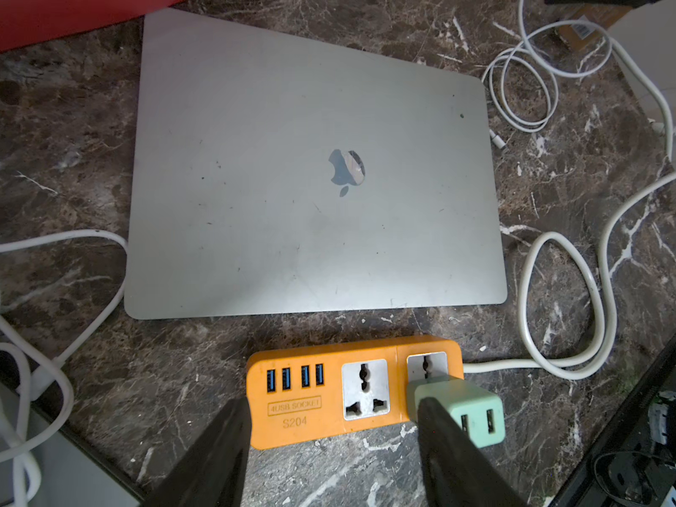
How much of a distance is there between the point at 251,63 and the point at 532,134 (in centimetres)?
30.4

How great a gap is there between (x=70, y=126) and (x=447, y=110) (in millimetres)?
303

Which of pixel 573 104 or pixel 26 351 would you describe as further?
pixel 573 104

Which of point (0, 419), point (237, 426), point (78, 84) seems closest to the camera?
point (237, 426)

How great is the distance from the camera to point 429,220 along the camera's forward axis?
0.817ft

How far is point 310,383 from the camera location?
0.603ft

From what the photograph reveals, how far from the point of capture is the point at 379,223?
0.233 meters

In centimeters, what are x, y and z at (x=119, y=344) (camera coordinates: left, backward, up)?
(14.1, -18.0, -5.6)

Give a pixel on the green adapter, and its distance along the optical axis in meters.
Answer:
(469, 413), 0.164 meters

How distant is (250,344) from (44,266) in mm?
137

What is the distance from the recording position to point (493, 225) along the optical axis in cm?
27.0

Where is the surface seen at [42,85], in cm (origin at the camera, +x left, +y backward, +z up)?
(20.1, -18.7, 10.7)

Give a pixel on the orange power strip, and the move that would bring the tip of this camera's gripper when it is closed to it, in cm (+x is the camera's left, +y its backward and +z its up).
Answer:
(324, 356), offset (0.7, -9.4, -1.4)

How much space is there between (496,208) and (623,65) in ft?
1.082

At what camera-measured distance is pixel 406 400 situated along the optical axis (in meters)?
0.201

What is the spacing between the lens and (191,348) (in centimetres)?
19.2

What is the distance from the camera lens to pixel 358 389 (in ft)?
0.631

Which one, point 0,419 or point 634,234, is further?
point 634,234

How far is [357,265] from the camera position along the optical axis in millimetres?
223
